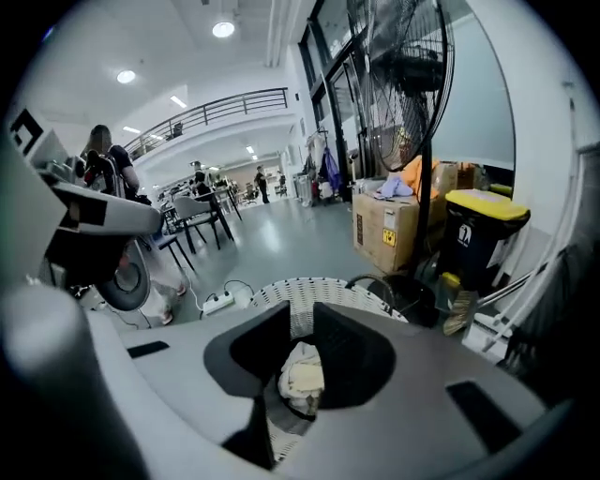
camera range to pixel (210, 257) (feet): 5.1
range to pixel (333, 227) (feet): 5.8
viewer distance to pixel (247, 118) (feet): 10.8
direct distance pixel (210, 257)–pixel (333, 227) (feet): 5.2
distance camera to pixel (286, 274) (feet): 3.6
